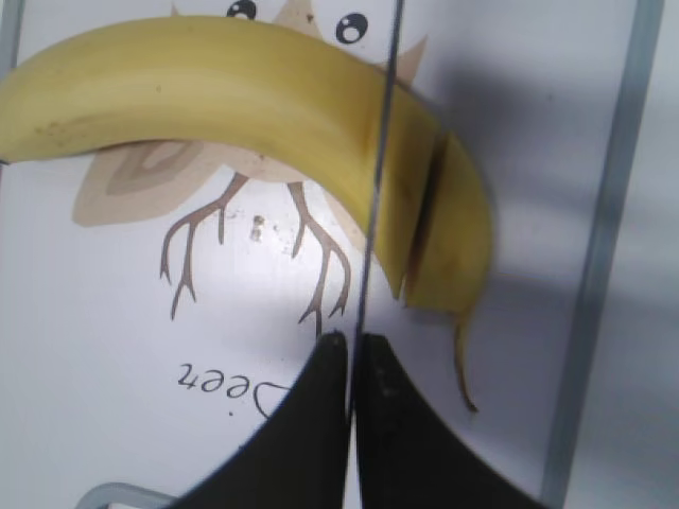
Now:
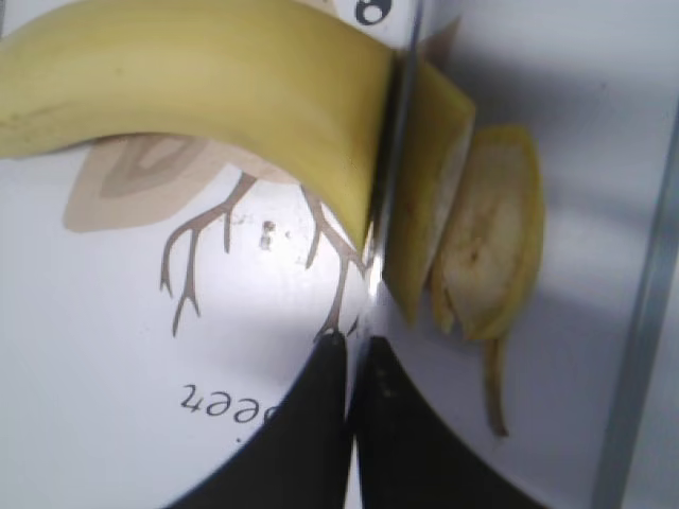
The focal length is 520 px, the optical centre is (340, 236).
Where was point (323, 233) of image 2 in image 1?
[307, 226]
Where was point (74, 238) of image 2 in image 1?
[82, 231]
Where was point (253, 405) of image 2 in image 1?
[244, 381]
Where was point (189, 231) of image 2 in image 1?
[187, 225]
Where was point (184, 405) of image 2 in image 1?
[180, 383]
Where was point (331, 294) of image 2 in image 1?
[315, 280]
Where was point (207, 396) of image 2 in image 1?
[202, 373]
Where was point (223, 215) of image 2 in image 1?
[217, 211]
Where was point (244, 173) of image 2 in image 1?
[237, 173]
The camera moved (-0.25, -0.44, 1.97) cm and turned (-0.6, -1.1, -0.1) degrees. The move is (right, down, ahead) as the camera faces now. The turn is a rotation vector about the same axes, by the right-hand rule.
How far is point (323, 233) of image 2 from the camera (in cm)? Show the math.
Same point in image 1: (307, 226)
Lens distortion: small
Without the rotation = (307, 226) rotated by (0.6, 1.1, 0.1) degrees = (317, 221)
Disparity in y = 221 − 233 = -12 px
Pixels from centre = 221 − 236 = -15 px
Depth = (focal length × move down − pixels from centre × move ahead) ÷ disparity = (520 × (-0.44) − (-15) × 1.97) ÷ (-12) = (-228.8 − (-29.55)) ÷ (-12) = -199.25 ÷ (-12) = 16.6 cm
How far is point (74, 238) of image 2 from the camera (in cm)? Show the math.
Same point in image 1: (82, 231)
Lens distortion: small
Without the rotation = (82, 231) rotated by (0.6, 1.1, 0.1) degrees = (94, 225)
Disparity in x = 94 − 74 = 20 px
Pixels from centre = 94 − 340 = -246 px
Depth = (focal length × move right − pixels from centre × move ahead) ÷ disparity = (520 × (-0.25) − (-246) × 1.97) ÷ 20 = (-130 − (-484.62)) ÷ 20 = 354.62 ÷ 20 = 17.7 cm
